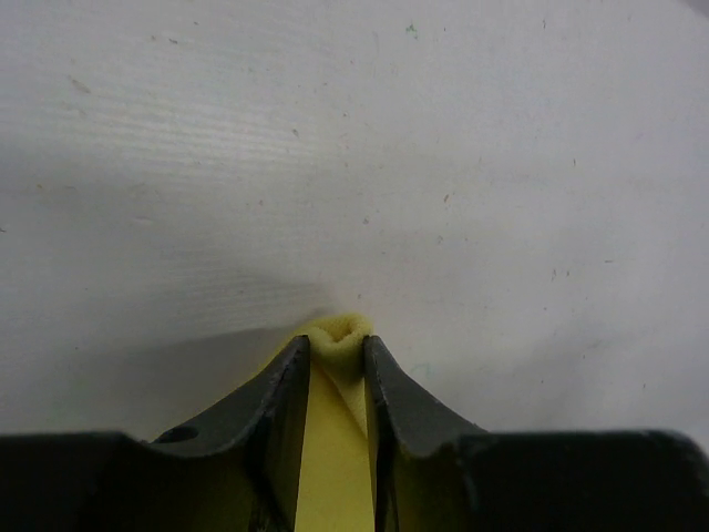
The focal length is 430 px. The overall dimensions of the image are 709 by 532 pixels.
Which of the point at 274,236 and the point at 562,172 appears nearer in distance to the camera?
the point at 274,236

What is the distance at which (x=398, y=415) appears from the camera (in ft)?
0.264

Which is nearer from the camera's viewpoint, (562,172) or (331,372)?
(331,372)

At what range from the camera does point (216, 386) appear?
0.495 ft

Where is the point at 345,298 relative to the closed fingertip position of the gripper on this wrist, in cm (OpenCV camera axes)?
(0.1, -1.3, 2.6)

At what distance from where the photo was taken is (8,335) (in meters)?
0.116

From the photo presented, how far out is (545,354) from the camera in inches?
10.38

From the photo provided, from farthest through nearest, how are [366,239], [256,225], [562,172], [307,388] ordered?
[562,172], [366,239], [256,225], [307,388]

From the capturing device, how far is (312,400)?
89 millimetres

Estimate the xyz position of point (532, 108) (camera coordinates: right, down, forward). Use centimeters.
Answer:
(8.6, -8.2, 21.7)

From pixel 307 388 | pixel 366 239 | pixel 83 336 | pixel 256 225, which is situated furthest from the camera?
pixel 366 239

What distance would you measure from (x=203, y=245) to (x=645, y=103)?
0.291 meters

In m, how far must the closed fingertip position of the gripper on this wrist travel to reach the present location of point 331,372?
0.013

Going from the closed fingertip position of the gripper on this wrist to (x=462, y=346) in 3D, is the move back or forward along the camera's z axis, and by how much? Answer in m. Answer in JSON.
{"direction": "forward", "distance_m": 0.071}

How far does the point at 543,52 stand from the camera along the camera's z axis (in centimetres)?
21.5

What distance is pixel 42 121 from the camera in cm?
11.2

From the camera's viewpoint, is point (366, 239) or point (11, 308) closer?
point (11, 308)

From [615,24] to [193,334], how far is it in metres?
0.277

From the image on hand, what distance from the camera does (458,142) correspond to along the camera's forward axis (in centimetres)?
19.3

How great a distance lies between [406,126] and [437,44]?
0.122ft

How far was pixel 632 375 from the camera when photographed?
1.115 ft

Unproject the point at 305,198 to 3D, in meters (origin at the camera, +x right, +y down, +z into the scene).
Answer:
(-0.021, -0.026, 0.157)

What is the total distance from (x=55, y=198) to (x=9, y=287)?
0.026 m

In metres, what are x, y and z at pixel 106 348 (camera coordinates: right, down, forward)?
(-0.077, 0.024, 0.129)

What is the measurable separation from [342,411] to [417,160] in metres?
0.107

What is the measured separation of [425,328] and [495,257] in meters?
0.055

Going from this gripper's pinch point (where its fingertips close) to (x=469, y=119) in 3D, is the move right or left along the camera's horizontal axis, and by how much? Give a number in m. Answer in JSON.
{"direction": "right", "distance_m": 0.057}
